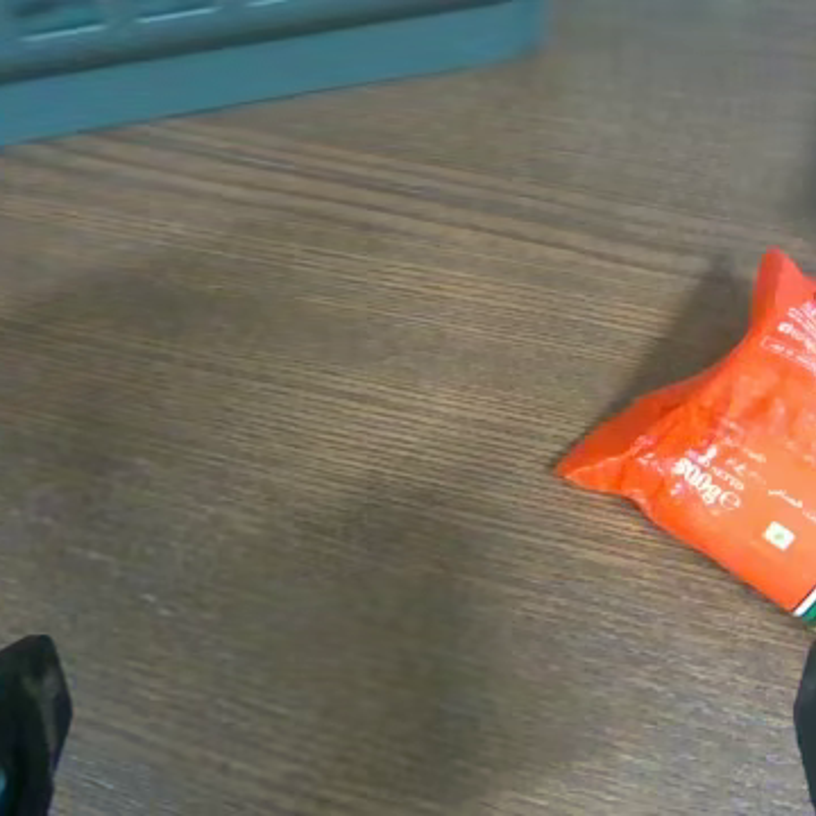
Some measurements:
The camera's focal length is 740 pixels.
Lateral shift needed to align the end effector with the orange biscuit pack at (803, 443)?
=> 8.8 cm right, roughly.
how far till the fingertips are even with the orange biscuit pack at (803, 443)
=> 8.4 cm in the pointing direction.
